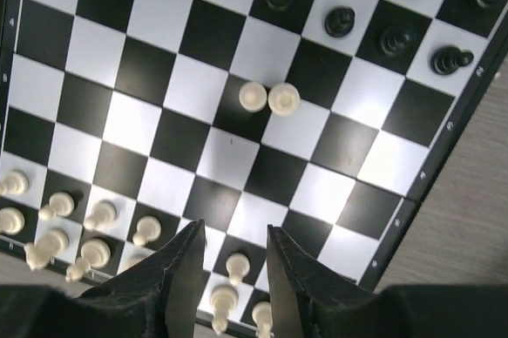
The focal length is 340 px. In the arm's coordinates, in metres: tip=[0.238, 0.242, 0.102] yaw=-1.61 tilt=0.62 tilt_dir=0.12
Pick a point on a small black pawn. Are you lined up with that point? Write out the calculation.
Small black pawn: pixel (449, 58)
Spot straight below the gripper: (248, 192)
Offset right in the picture ≈ 0.105 m
Offset up in the picture ≈ 0.079 m
Picture right, in the arm's axes = (cos(yaw), sin(yaw)) = (cos(-1.61), sin(-1.61)) = (-0.039, -0.999)
Picture up, in the arm's axes = (-sin(yaw), cos(yaw)) = (0.999, -0.039)
Move = offset right × picture right + offset up × picture up = 0.105 × (-0.039, -0.999) + 0.079 × (0.999, -0.039) = (0.075, -0.108) m
Goal = tip + move = (0.238, 0.242) + (0.075, -0.108) = (0.313, 0.134) m
Distance to move = √(0.075² + (-0.108)²) = 0.131 m
Lined up (within 0.02 m)? 0.131 ≥ 0.02, so no
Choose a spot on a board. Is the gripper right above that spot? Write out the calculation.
Board: pixel (118, 80)
Spot straight below the gripper: (248, 192)
Offset right in the picture ≈ -0.079 m
Offset up in the picture ≈ 0.068 m
Picture right, in the arm's axes = (cos(yaw), sin(yaw)) = (cos(-1.61), sin(-1.61)) = (-0.039, -0.999)
Picture up, in the arm's axes = (-sin(yaw), cos(yaw)) = (0.999, -0.039)
Move = offset right × picture right + offset up × picture up = -0.079 × (-0.039, -0.999) + 0.068 × (0.999, -0.039) = (0.071, 0.076) m
Goal = tip + move = (0.238, 0.242) + (0.071, 0.076) = (0.309, 0.318) m
Distance to move = √(0.071² + 0.076²) = 0.104 m
Lined up (within 0.02 m)? 0.104 ≥ 0.02, so no
